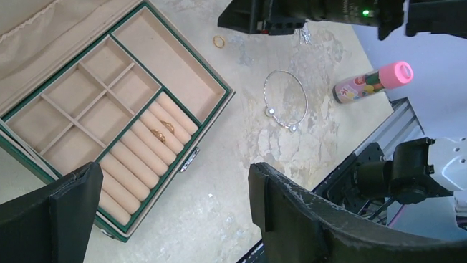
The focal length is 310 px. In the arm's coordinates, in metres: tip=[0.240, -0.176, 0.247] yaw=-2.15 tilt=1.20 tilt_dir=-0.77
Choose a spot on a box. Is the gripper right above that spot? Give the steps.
Box: at (26, 23)
Where the gripper would land: (90, 198)
Error right in the image ≈ -0.087 m
Error up in the image ≈ 0.129 m
Image right, in the arm's axes = (cos(yaw), sin(yaw)) = (cos(-2.15), sin(-2.15)) = (-0.547, -0.837)
Image up, in the arm's axes = (-sin(yaw), cos(yaw)) = (0.837, -0.547)
Move = error right · image right + error up · image up = -0.087 · (-0.547, -0.837) + 0.129 · (0.837, -0.547) = (0.156, 0.002) m
Goal = tip + move = (0.240, -0.176) + (0.156, 0.002) = (0.396, -0.174) m
Distance to move = √(0.156² + 0.002²) = 0.156 m
Lined up (within 0.02 m)? 0.156 ≥ 0.02, so no
